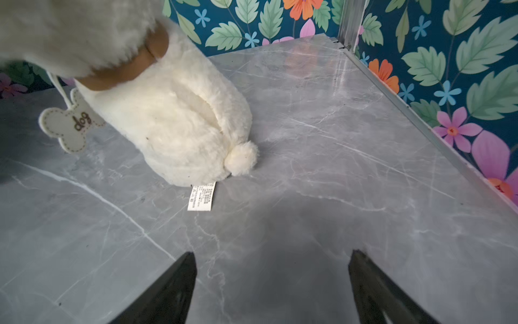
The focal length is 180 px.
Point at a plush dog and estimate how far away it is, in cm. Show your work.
Pixel: (174, 118)
Opposite edges: (102, 118), (170, 20)
Size in pixels = √((170 − 102)² + (118 − 20)²) = 119 px
Actual size ≈ 8.4 cm
Depth = focal length × actual size / size in pixels = 180 × 8.4 / 119 = 12.7 cm
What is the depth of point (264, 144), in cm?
22.9
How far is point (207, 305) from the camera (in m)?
0.142
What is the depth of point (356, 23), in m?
0.383
